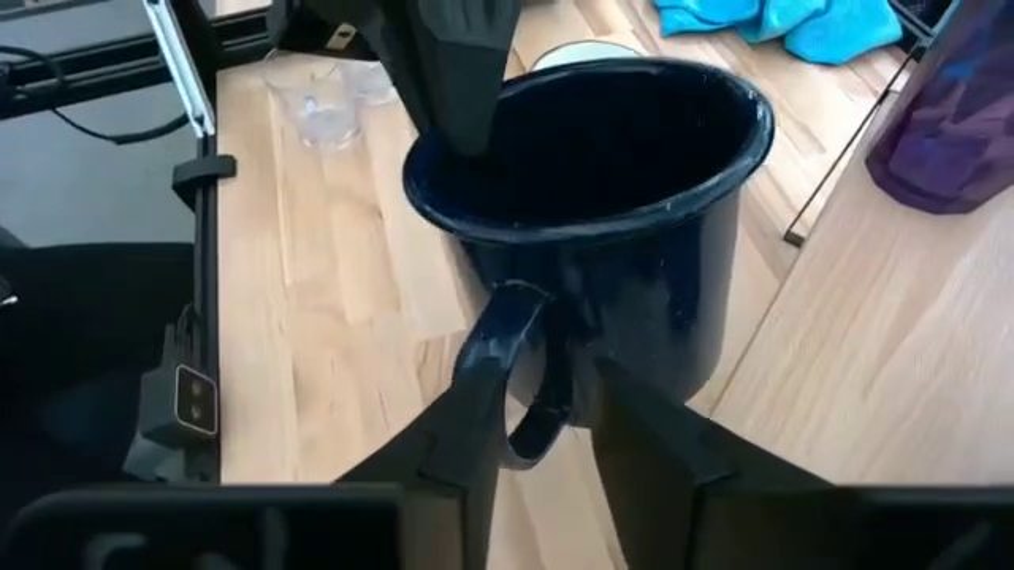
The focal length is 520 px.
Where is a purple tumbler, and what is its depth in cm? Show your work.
Location: (941, 155)
Edges: (940, 35), (940, 212)
Span in the image = 212 - 35 = 177 px
Real span ≈ 8.5 cm
Depth = focal length · real span / span in the image = 520 · 8.5 / 177 = 25.0 cm
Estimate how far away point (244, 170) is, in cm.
50.7
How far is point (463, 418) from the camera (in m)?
0.075
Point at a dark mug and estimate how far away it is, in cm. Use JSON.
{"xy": [607, 184], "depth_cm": 19.7}
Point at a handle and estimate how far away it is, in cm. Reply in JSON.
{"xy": [518, 322], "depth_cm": 11.7}
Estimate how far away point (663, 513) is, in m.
0.071
